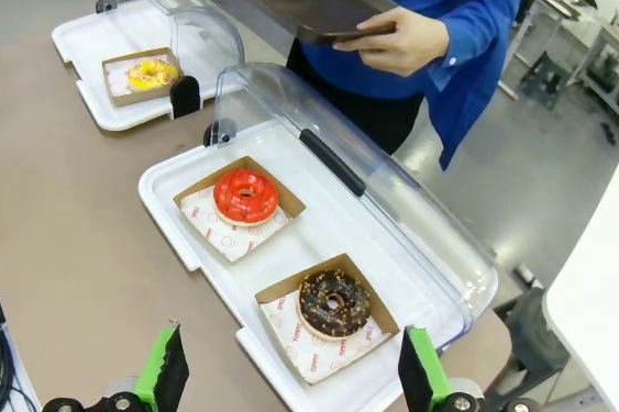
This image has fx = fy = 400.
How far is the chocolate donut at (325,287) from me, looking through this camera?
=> Estimated at 49.5 cm.
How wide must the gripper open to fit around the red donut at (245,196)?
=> Close to 8.7 cm.
